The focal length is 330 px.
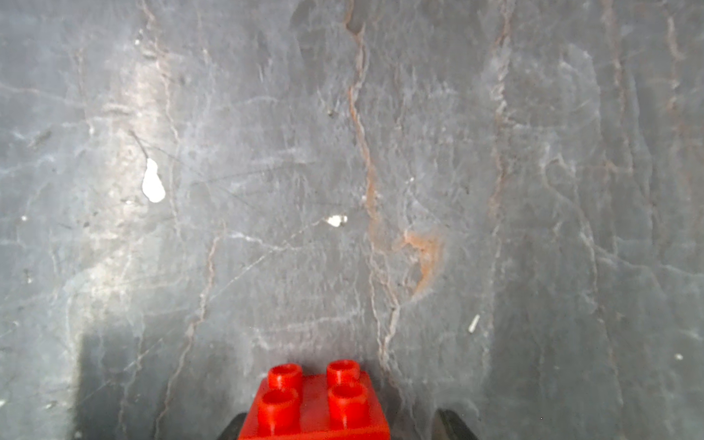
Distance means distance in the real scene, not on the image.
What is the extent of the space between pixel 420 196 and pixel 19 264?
117 mm

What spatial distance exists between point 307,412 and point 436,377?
45mm

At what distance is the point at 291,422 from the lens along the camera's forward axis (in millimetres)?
70

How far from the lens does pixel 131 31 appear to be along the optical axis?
0.098 metres

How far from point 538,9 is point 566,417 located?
0.123m

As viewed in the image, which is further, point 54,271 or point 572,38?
point 572,38

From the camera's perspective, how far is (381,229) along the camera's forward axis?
0.335 ft

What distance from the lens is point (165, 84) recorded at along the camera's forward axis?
9.8 cm

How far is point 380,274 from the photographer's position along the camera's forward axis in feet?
0.332

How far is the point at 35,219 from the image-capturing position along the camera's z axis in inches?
3.62

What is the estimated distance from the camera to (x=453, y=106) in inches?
4.21

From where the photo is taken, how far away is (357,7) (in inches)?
4.16

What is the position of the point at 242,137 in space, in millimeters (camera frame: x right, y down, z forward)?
(-33, -23, 99)

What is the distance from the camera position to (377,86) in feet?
0.344

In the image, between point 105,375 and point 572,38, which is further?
point 572,38

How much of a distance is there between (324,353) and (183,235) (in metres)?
0.053

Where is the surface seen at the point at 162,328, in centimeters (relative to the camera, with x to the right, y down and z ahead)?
(-5.5, 3.0, 9.3)

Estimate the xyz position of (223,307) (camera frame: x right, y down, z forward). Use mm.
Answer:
(-38, 24, 96)

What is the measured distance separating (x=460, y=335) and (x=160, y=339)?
90 millimetres

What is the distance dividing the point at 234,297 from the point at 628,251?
12.8 cm
